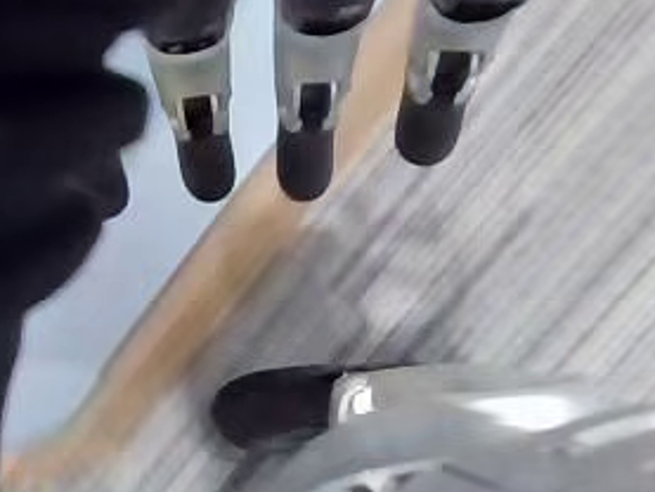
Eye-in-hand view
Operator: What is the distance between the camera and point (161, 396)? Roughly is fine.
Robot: about 60 cm
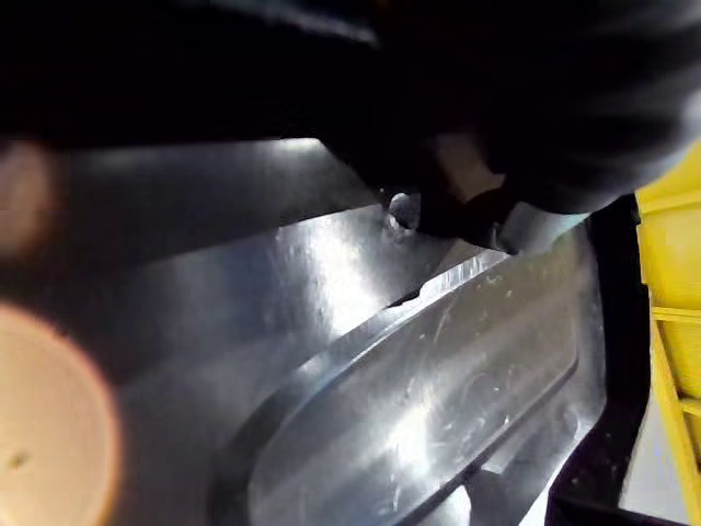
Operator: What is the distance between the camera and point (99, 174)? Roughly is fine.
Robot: about 5 cm
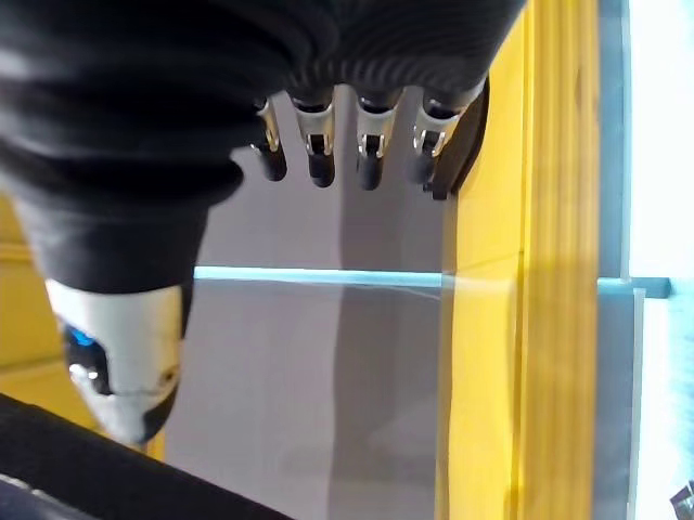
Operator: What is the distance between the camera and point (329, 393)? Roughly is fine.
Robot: about 71 cm
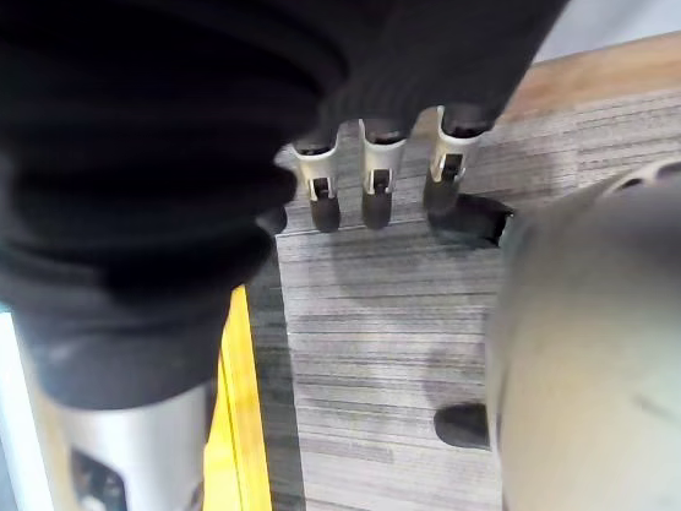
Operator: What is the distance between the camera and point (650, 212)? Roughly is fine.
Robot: about 12 cm
